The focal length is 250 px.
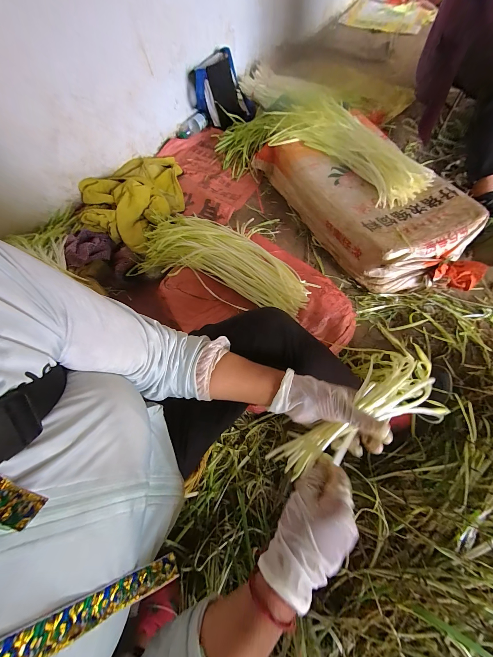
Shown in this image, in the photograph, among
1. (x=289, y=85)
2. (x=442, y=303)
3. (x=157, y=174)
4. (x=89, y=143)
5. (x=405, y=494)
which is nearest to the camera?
(x=405, y=494)

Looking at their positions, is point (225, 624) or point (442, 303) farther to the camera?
point (442, 303)

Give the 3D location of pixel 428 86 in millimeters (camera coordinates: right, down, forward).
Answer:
(657, -874, 917)

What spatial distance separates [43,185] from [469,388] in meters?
1.409

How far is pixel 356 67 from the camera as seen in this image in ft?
4.397

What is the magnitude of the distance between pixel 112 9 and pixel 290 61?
90.9 cm

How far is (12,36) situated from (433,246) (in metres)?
1.259

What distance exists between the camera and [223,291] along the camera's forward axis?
2.266 feet

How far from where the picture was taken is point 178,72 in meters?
1.082

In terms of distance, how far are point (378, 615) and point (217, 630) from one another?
32.5 centimetres

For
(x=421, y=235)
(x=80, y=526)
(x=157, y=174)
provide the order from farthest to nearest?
(x=157, y=174)
(x=421, y=235)
(x=80, y=526)

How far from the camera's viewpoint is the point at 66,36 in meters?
0.756

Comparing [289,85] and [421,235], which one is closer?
[421,235]

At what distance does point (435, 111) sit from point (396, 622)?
1452 mm

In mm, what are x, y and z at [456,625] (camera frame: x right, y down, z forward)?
(297, 420, 359)

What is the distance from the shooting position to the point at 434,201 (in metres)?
0.705

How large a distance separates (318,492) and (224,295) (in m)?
0.503

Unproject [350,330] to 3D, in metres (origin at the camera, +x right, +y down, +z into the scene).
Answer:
(0.263, 0.005, 0.640)

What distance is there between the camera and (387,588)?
1.269 ft

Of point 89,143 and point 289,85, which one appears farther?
point 289,85

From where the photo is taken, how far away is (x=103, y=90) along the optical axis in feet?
2.905

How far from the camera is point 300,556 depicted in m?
0.245

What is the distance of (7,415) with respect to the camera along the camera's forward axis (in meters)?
0.164
